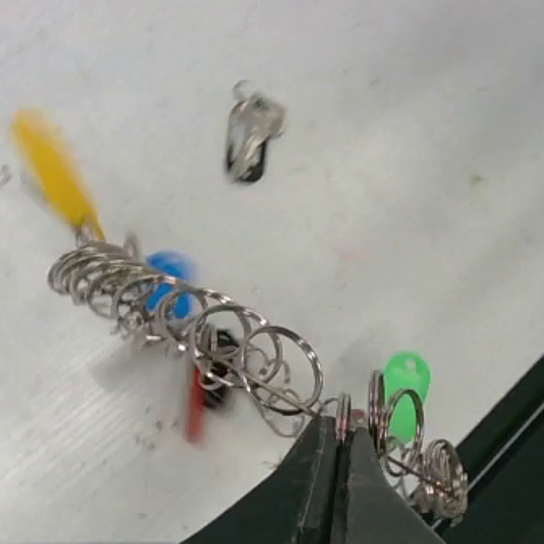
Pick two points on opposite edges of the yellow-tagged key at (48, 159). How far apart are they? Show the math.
Actual size ≈ 6.9 cm
Endpoints: (23, 109), (82, 227)
Size in the image = √((82 − 23)² + (227 − 109)²) = 132 px
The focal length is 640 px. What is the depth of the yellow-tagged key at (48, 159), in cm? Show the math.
Depth = focal length × actual size / size in the image = 640 × 6.9 / 132 = 33.5 cm
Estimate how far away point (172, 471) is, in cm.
32.2
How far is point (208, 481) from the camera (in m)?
0.326
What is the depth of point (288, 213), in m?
0.358
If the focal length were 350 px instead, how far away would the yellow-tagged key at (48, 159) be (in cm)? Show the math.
Depth = focal length × actual size / size in the image = 350 × 6.9 / 132 = 18.3 cm
